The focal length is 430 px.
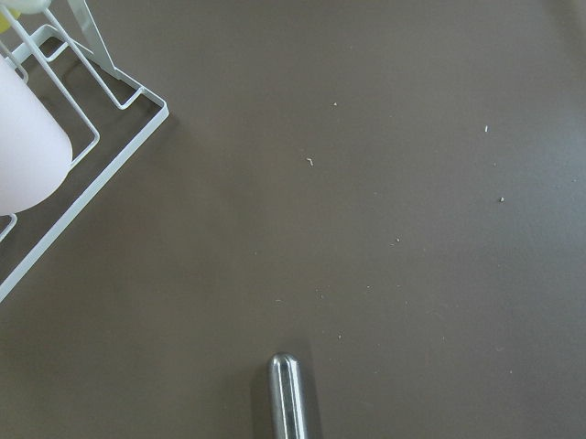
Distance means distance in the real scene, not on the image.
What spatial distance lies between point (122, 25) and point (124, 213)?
0.600 feet

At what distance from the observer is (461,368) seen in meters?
0.339

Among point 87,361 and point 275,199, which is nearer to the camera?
point 87,361

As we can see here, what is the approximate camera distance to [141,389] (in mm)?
306

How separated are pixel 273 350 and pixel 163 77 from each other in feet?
0.836

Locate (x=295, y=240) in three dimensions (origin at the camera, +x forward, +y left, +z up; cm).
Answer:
(35.2, -0.1, -1.5)

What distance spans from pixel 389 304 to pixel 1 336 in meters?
0.291

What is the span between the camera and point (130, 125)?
14.18 inches

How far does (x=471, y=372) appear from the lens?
339mm

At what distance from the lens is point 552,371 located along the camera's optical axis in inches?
13.68

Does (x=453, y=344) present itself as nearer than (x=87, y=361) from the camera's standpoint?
No

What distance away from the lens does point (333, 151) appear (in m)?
0.380

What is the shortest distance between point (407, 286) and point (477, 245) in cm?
7.6

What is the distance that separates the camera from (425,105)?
0.406 m

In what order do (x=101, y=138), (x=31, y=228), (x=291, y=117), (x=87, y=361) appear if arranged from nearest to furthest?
(x=87, y=361) → (x=31, y=228) → (x=101, y=138) → (x=291, y=117)

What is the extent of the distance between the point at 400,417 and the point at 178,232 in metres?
0.224

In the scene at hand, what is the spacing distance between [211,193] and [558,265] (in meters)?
0.310

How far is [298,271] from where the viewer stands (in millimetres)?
345

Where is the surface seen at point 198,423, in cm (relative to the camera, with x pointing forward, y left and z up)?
(30.4, 6.8, -14.5)

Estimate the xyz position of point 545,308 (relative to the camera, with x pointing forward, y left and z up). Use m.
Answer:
(0.362, -0.215, -0.074)

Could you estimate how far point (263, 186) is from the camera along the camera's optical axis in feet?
1.188

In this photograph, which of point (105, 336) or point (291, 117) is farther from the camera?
point (291, 117)

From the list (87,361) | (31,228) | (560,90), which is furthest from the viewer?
(560,90)
